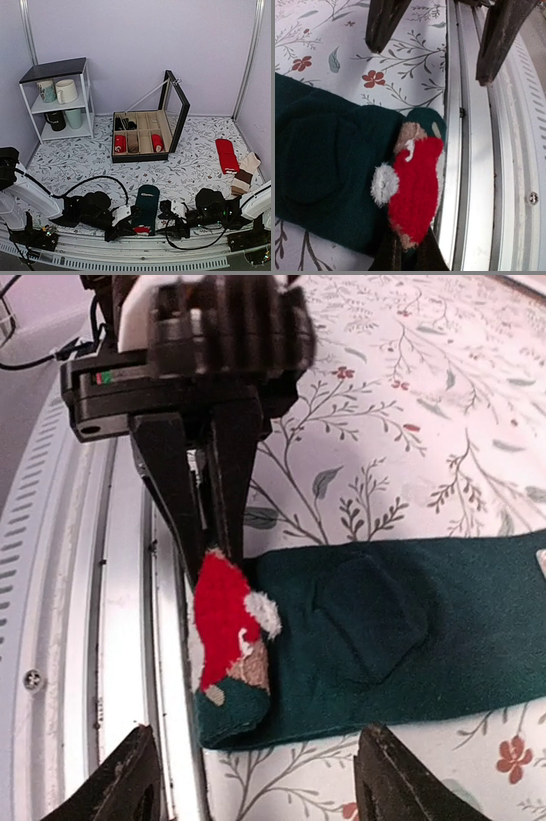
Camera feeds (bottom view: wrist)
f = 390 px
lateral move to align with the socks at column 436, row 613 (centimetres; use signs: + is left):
-7
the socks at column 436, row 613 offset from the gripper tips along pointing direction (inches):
2
